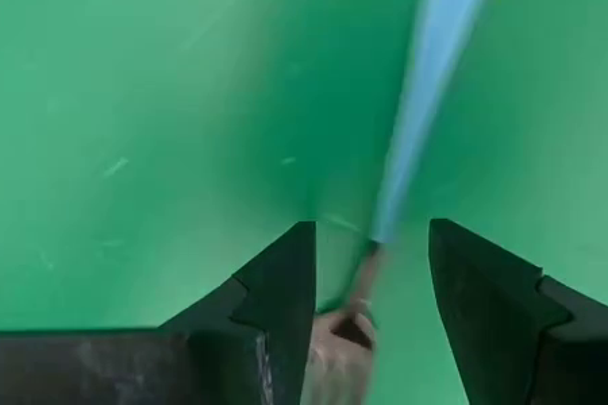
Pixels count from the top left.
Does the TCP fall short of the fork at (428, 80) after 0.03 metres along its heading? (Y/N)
N

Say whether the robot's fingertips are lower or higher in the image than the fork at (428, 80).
lower

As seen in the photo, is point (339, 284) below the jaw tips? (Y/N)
Y

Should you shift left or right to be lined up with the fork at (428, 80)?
right

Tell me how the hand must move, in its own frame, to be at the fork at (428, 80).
0.014 metres to the right / 0.038 metres up / 0.016 metres forward

